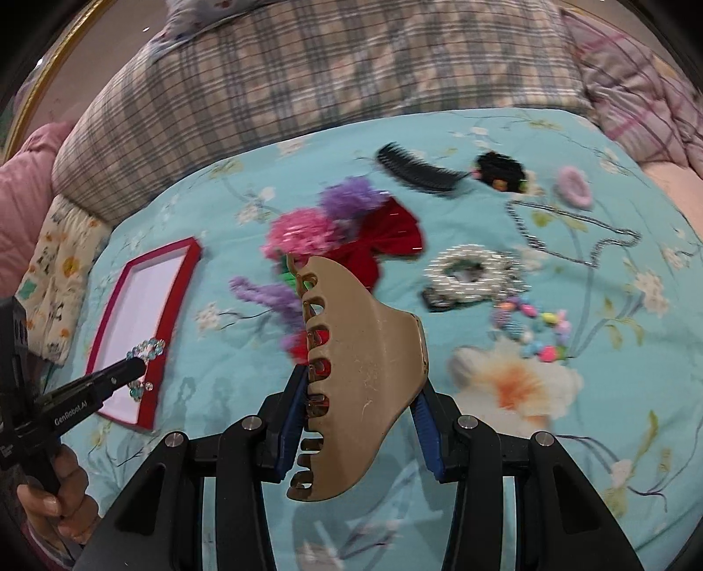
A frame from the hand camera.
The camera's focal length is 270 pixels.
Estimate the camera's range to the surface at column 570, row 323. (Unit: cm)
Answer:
16.4 centimeters.
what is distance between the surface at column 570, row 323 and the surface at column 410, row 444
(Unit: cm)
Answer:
15.4 centimeters.
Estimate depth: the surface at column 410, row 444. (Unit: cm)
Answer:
15.2 centimeters.
